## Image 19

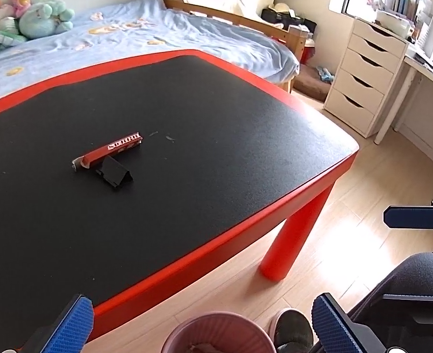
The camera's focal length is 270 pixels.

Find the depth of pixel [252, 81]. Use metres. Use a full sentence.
Relative to the camera, pixel [252, 81] sits at a depth of 0.556 m.
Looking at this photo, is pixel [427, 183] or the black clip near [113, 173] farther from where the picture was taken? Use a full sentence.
Between pixel [427, 183] and the black clip near [113, 173], the more distant from the lens is pixel [427, 183].
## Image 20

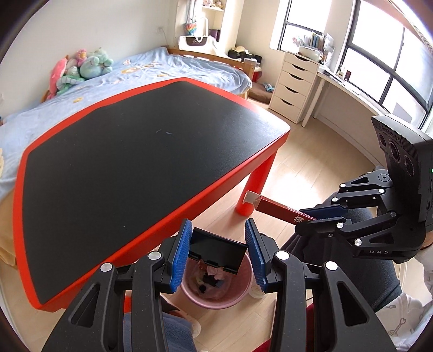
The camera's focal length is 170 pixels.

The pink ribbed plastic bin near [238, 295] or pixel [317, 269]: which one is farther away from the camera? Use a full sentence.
Between the pink ribbed plastic bin near [238, 295] and pixel [317, 269], the greater distance from the camera belongs to the pink ribbed plastic bin near [238, 295].
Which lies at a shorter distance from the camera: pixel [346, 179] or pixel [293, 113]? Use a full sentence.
Weighing pixel [346, 179] against pixel [293, 113] for camera distance, the nearer is pixel [346, 179].
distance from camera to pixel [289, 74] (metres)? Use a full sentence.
Pixel [289, 74] lies at roughly 1.197 m from the camera.
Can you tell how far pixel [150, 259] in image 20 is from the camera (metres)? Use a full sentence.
Along the camera's viewing axis, pixel [150, 259] in image 20 is 0.072 m out.
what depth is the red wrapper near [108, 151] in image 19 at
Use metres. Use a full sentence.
Seen from the camera, the red wrapper near [108, 151] in image 19 lies at a depth of 0.306 m.
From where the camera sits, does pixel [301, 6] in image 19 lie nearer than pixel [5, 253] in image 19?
no
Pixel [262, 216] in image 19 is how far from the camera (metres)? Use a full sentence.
As far as I can tell, pixel [262, 216] in image 19 is 0.283 m from the camera.
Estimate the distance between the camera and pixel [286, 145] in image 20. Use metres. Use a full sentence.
Pixel [286, 145] in image 20 lies at roughly 1.193 m from the camera.
